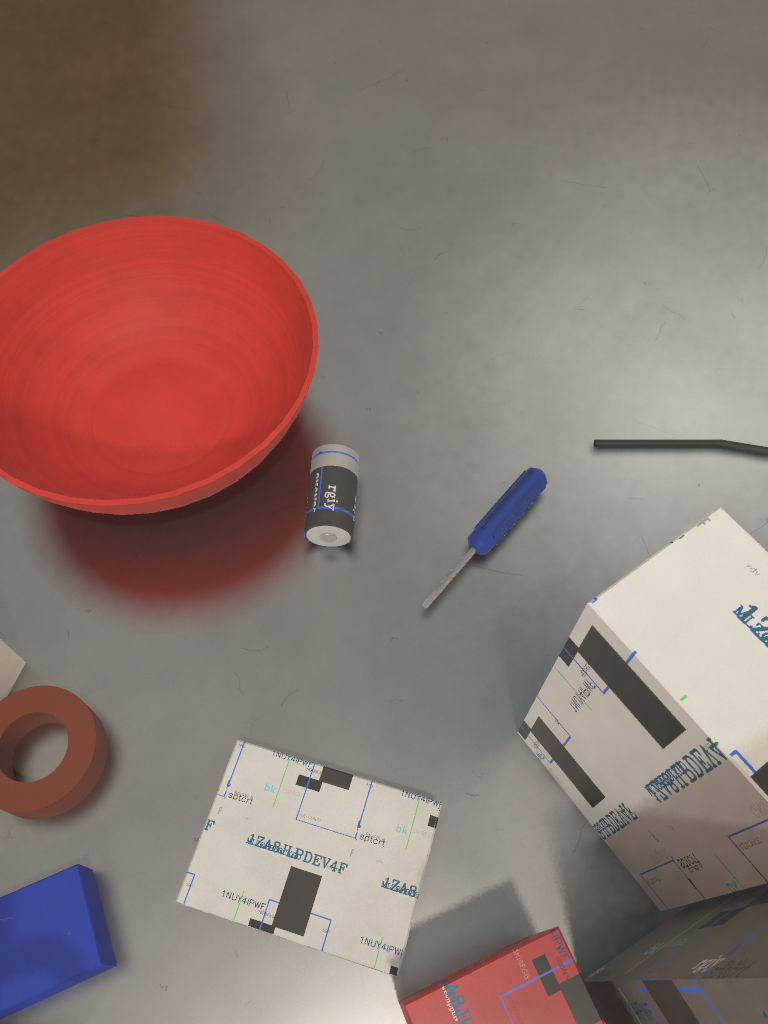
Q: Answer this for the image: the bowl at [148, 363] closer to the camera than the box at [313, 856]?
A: No.
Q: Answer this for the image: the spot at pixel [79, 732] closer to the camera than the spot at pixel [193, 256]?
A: Yes.
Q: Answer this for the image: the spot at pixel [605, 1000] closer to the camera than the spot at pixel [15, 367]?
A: Yes.
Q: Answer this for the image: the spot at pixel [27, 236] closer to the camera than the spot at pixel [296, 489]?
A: No.
